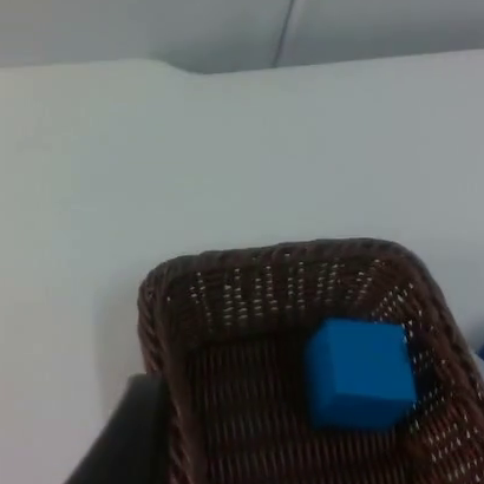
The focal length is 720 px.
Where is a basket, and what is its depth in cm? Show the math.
Location: (165, 307)
Opposite edges: (146, 366), (476, 366)
Apparent span = 476 - 146 = 330 px
True span ≈ 20.1 cm
Depth = focal length · true span / apparent span = 720 · 20.1 / 330 = 43.9 cm
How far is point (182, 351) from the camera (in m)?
0.494
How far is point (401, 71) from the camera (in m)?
0.711
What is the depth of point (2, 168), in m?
0.592
